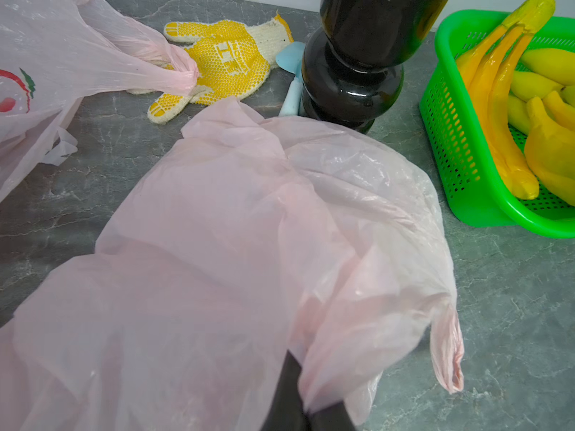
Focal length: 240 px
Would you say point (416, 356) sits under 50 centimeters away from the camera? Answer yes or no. Yes
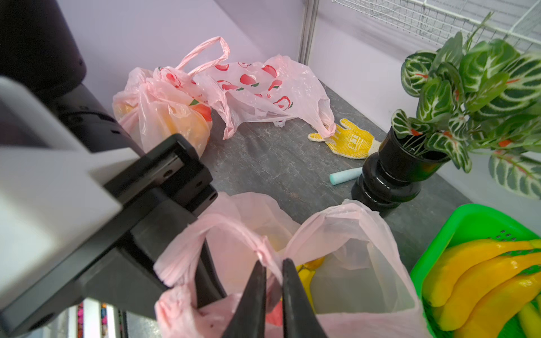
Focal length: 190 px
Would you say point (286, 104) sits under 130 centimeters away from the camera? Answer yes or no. Yes
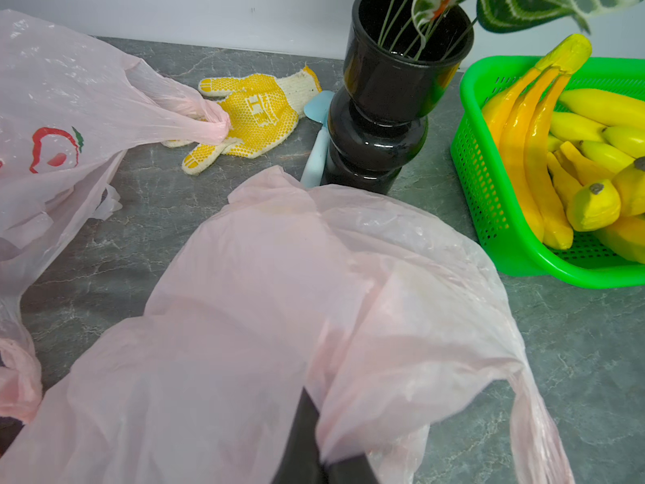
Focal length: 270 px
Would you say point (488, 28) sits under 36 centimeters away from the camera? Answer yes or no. Yes
